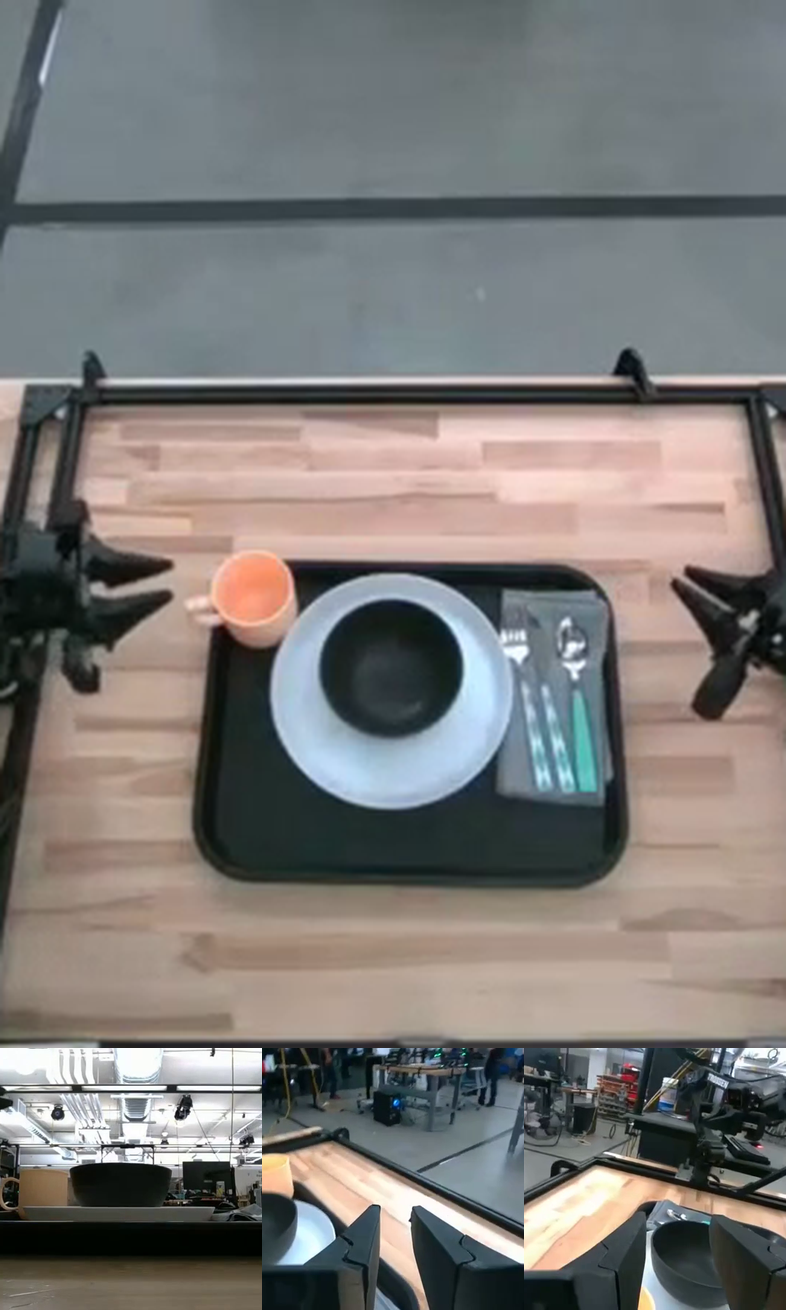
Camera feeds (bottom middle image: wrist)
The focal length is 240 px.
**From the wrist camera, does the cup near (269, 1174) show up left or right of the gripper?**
Compared with the jaws, the cup near (269, 1174) is off to the left.

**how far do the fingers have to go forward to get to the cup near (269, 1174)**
The axial distance from the jaws to the cup near (269, 1174) is 0.323 metres.

